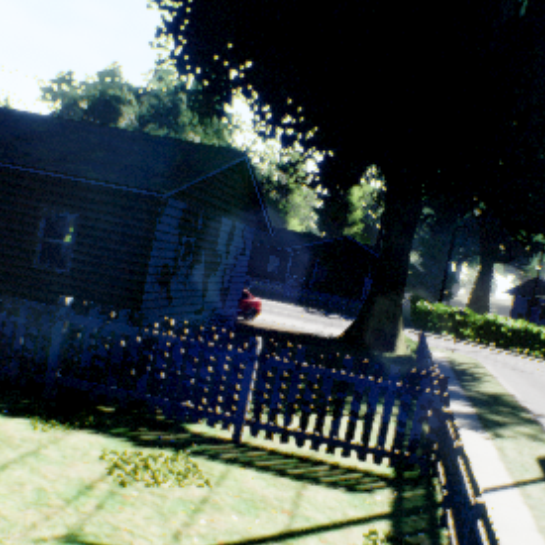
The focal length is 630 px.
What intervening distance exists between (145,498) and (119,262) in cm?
949

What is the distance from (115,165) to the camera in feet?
57.2

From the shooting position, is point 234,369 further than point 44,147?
No

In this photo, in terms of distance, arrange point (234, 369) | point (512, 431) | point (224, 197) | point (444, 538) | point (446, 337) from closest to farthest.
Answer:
point (444, 538)
point (234, 369)
point (512, 431)
point (224, 197)
point (446, 337)

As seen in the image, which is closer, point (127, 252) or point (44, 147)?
point (127, 252)

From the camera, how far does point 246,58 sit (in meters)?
25.4

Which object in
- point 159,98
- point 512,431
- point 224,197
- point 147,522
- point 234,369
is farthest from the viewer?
point 159,98

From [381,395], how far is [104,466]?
1100 centimetres

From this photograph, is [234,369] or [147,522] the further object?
[234,369]

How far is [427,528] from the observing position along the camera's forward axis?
8.93 m

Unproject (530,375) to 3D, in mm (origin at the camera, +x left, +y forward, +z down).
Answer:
(-13518, 31575, 5436)

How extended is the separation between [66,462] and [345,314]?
143 ft

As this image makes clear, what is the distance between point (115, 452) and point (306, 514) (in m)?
3.16

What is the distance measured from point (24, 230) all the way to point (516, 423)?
1460cm

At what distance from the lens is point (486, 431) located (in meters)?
15.8

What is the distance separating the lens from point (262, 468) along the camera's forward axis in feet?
34.2

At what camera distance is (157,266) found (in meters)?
17.5

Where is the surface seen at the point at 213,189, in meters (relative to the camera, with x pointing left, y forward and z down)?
(1.78, 20.77, -2.59)

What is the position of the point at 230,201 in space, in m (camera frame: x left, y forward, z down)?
(1.35, 22.89, -2.45)

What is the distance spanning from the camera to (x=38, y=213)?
1764 centimetres

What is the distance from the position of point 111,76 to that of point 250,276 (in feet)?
93.9

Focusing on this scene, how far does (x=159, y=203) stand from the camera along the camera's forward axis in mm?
16939

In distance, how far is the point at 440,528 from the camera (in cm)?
901
